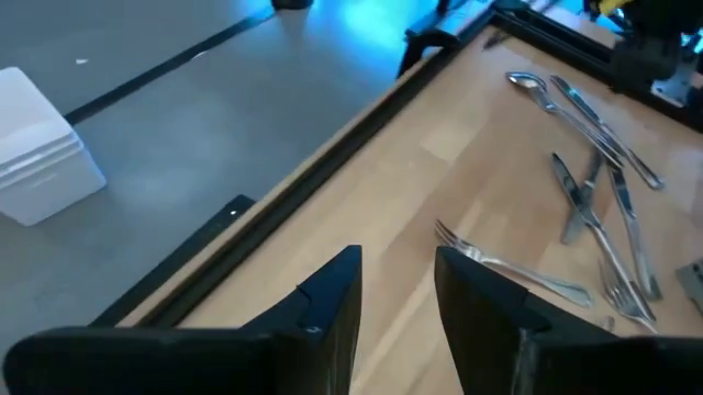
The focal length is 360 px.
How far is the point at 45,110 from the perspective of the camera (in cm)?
114.3

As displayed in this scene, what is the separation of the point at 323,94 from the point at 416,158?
53.75 inches

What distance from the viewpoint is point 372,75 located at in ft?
6.027

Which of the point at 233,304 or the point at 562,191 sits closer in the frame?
the point at 233,304

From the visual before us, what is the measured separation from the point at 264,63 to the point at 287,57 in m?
0.126

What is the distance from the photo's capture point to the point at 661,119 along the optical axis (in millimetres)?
557

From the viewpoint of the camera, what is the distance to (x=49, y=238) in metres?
1.179

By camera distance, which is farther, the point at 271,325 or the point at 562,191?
the point at 562,191

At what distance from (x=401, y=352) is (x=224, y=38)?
6.352 feet

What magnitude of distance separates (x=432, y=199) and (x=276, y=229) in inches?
7.10

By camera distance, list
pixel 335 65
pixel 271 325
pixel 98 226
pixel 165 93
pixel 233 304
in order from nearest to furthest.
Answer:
pixel 271 325, pixel 233 304, pixel 98 226, pixel 165 93, pixel 335 65

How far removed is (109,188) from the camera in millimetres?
1303

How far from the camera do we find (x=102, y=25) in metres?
1.759

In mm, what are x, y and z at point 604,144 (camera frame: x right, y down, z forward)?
(357, -82, 504)

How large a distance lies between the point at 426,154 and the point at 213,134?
1.270 m

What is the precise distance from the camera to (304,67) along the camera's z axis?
179.5 centimetres

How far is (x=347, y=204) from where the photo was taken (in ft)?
1.295

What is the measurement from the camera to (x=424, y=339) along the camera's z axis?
329 millimetres

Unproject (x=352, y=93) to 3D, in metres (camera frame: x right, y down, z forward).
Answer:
(-0.014, -0.527, 1.741)

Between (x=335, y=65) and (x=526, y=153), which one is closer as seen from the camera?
(x=526, y=153)

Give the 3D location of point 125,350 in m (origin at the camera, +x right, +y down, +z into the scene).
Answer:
(-0.023, 0.015, 0.035)

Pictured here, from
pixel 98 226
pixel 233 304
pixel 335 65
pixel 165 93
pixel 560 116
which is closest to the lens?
pixel 233 304

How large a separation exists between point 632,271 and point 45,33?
7.756ft
